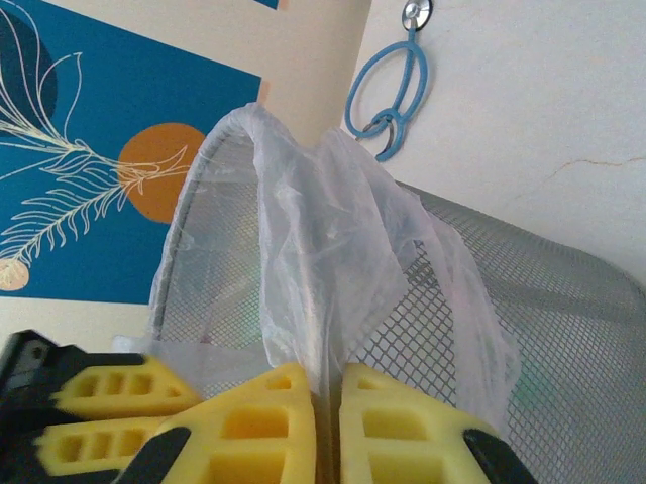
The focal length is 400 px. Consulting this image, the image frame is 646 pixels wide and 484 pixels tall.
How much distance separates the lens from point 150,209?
24.79 inches

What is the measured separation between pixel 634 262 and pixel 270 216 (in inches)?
11.32

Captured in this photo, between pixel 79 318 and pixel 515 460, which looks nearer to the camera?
pixel 515 460

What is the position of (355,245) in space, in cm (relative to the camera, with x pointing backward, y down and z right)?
(-9.8, 0.1, 0.9)

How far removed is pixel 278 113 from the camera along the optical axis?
2.243 ft

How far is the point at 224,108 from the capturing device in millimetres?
641

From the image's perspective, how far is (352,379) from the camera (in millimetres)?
82

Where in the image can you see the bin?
(565,292)

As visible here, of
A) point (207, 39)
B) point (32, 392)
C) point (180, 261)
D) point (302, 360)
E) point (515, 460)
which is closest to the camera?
point (515, 460)

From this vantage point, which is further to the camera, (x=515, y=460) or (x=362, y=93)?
(x=362, y=93)

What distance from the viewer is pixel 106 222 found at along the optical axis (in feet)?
1.991

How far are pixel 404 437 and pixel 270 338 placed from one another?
0.126 ft

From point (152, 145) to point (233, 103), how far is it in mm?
145

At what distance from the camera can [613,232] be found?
0.287 meters

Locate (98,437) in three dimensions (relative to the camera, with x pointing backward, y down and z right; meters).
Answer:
(-0.162, 0.080, -0.092)

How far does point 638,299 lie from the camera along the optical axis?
0.812ft

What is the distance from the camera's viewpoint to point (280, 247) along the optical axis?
0.098 meters

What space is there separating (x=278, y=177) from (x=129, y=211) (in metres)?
0.588
